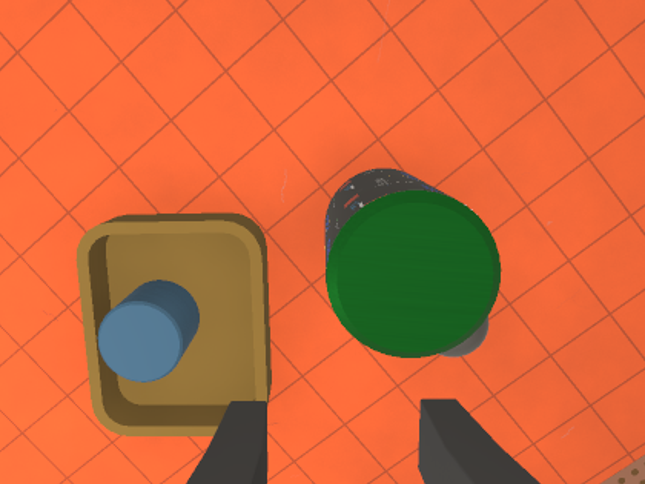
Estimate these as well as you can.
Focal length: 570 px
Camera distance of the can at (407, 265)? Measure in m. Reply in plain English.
I'd estimate 0.211 m.
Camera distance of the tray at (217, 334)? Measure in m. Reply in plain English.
I'd estimate 0.342 m.
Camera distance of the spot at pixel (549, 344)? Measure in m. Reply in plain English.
I'd estimate 0.347 m.
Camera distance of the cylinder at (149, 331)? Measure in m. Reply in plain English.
I'd estimate 0.295 m.
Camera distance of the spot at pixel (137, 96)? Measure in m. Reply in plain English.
I'd estimate 0.317 m.
